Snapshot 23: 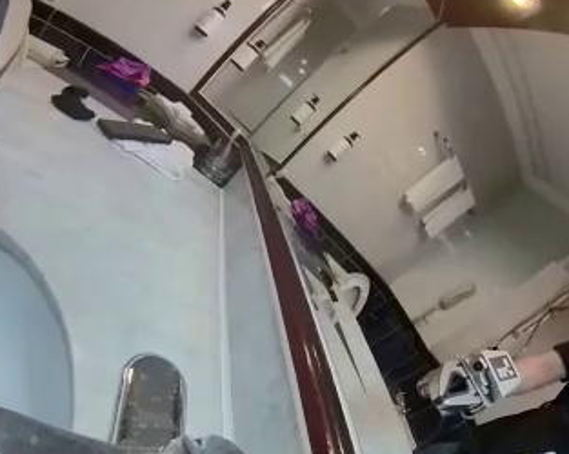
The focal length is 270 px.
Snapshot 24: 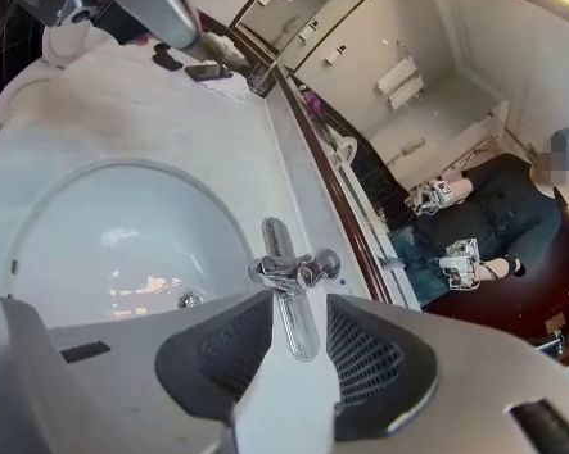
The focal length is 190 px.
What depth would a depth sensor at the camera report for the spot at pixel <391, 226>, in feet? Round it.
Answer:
Approximately 7 ft
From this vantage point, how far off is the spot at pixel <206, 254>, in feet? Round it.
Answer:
Approximately 1 ft
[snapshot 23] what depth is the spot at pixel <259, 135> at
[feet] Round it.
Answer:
Approximately 4 ft
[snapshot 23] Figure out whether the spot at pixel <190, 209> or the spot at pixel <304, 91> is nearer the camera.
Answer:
The spot at pixel <190, 209>
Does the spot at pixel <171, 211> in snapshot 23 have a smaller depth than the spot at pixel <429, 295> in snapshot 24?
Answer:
Yes
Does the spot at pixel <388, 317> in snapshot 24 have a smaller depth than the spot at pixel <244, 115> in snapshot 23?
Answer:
Yes
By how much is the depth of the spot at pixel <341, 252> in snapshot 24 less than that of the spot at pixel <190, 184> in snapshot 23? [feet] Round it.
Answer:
1 ft
